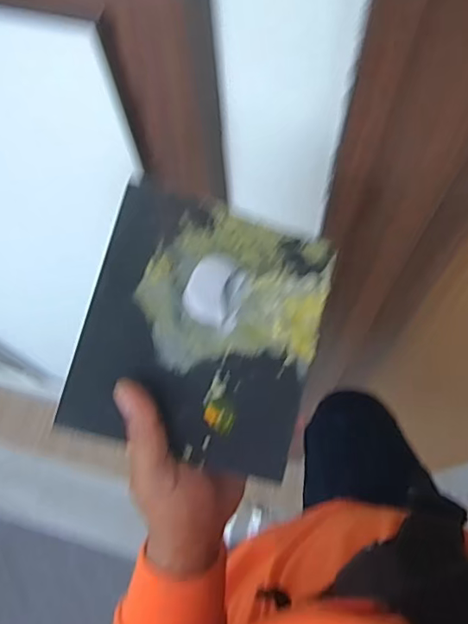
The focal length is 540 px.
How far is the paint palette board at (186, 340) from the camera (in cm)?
36.2
